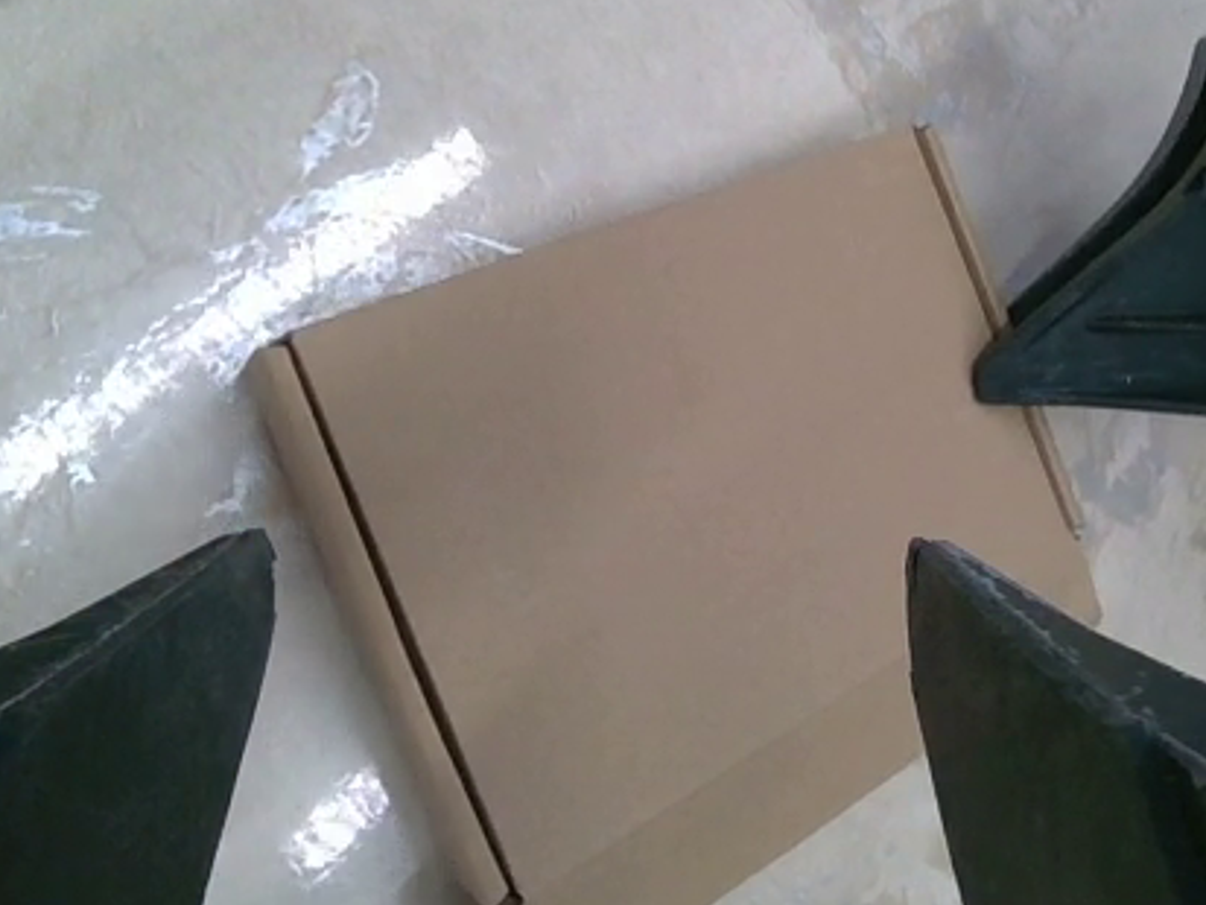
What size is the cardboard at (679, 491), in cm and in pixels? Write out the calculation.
Actual span ≈ 15.7 cm
Edges: (590, 233), (799, 838)
Apparent span = sqrt((799 - 590)^2 + (838 - 233)^2) = 640 px
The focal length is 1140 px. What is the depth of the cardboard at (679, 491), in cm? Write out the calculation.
Distance from the camera = focal length * actual span / apparent span = 1140 * 15.7 / 640 = 28.0 cm
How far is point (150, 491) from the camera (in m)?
0.25
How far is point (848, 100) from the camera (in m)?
0.36
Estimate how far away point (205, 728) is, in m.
0.12
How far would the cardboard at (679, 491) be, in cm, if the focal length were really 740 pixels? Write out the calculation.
Distance from the camera = focal length * actual span / apparent span = 740 * 15.7 / 640 = 18.2 cm
